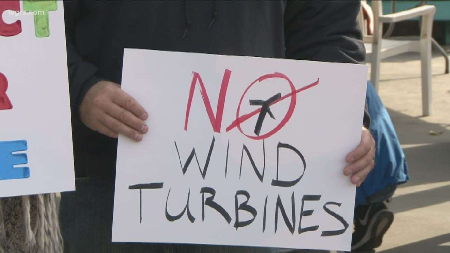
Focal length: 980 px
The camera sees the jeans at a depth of 2.28 m.
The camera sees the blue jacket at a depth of 3.35 m.
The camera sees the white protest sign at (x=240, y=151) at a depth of 2.13 m.
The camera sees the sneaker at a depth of 3.46 m.
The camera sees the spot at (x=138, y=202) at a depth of 2.11 m.
